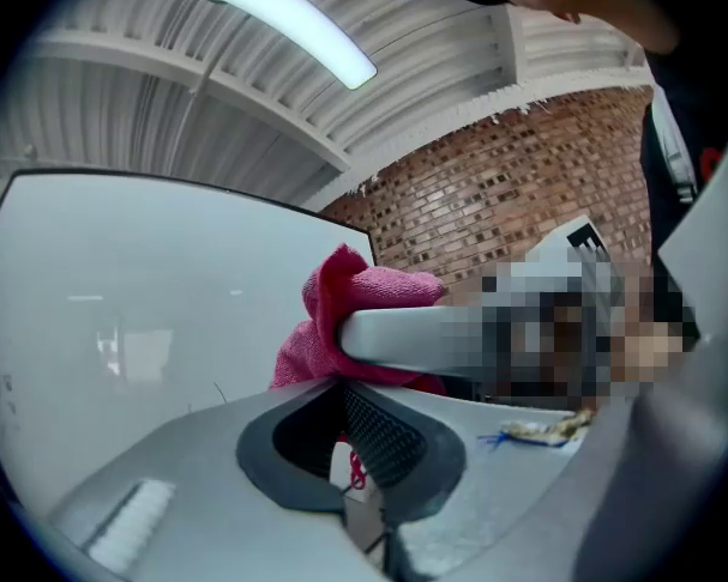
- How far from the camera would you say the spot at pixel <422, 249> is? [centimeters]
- 107.8 cm
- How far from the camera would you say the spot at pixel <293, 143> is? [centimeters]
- 121.6 cm
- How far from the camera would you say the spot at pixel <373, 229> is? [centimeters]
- 128.3 cm
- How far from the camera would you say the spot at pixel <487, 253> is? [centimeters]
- 86.9 cm
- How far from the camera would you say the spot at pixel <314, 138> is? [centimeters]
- 109.3 cm
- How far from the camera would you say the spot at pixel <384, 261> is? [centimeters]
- 122.9 cm
